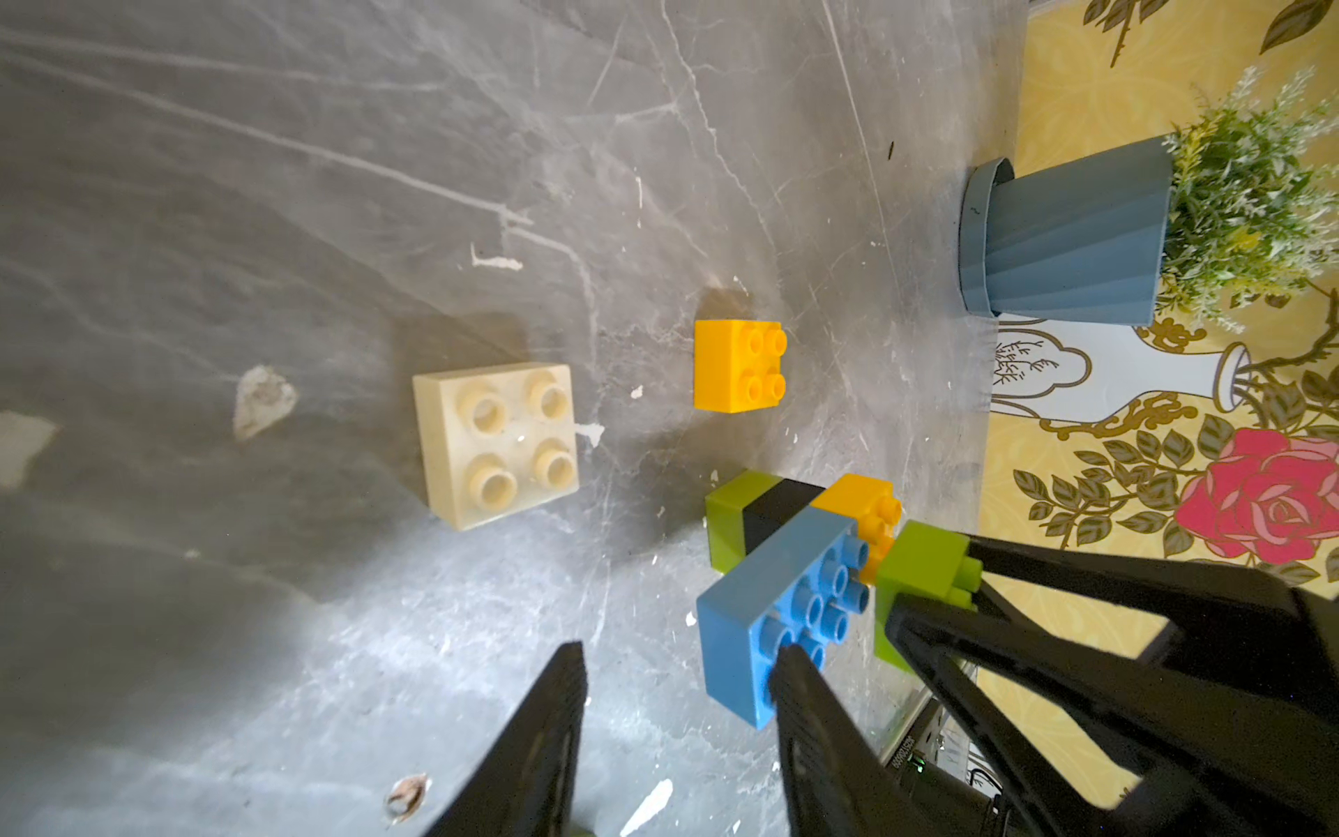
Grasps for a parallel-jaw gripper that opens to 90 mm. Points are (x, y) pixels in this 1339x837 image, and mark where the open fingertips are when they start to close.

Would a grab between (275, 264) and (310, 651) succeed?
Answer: No

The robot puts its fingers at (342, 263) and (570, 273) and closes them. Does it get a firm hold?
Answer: No

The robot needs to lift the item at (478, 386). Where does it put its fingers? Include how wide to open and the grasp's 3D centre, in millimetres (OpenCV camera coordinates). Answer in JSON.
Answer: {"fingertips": [[368, 458], [578, 418]], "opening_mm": 53, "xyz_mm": [-46, 6, 119]}

